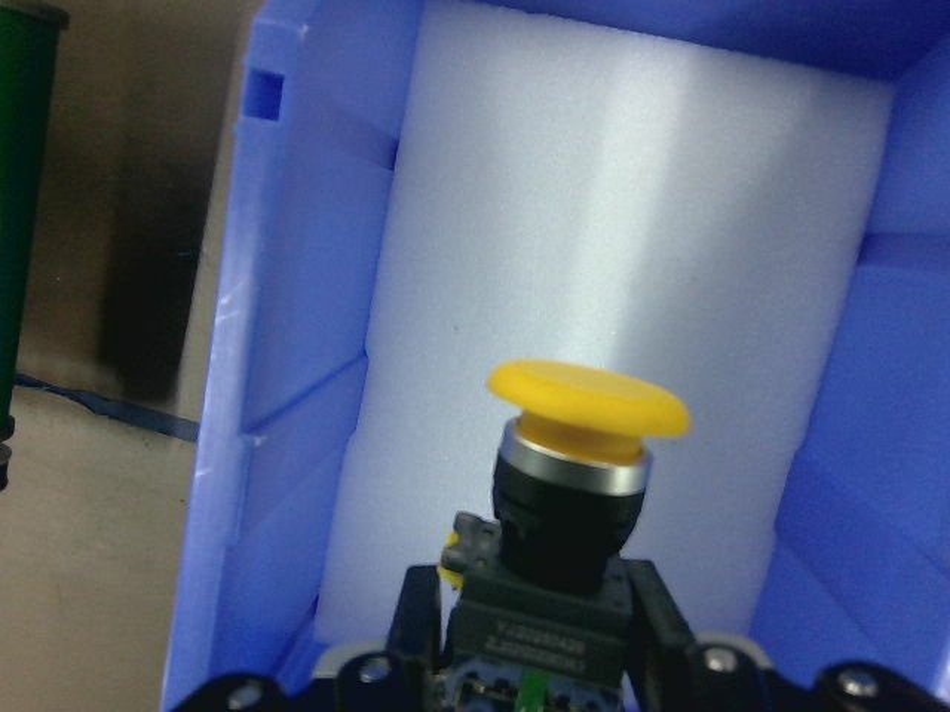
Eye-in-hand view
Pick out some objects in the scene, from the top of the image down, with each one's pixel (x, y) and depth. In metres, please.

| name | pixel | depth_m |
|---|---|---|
| green cylinder | [28, 30] | 0.239 |
| white foam sheet | [685, 218] | 0.251 |
| blue plastic bin | [860, 565] | 0.216 |

